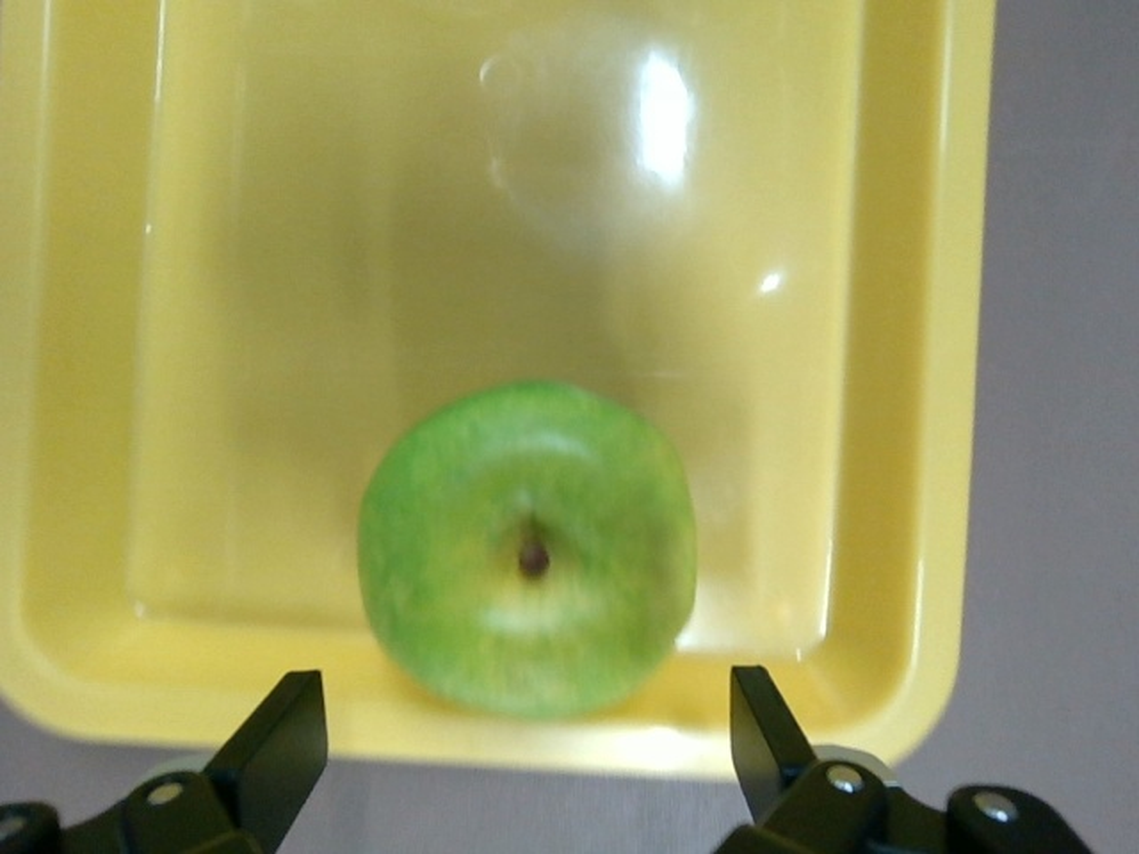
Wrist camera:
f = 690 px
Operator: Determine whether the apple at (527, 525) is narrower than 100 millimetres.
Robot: Yes
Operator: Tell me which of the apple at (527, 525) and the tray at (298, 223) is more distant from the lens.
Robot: The tray
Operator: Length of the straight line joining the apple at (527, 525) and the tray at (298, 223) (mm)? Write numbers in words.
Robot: One hundred thirty-one millimetres
